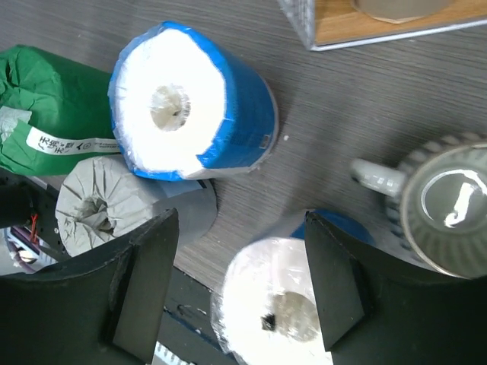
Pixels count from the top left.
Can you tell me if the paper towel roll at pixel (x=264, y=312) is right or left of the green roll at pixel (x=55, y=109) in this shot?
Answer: right
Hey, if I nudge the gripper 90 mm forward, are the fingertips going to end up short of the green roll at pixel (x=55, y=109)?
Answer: Yes.
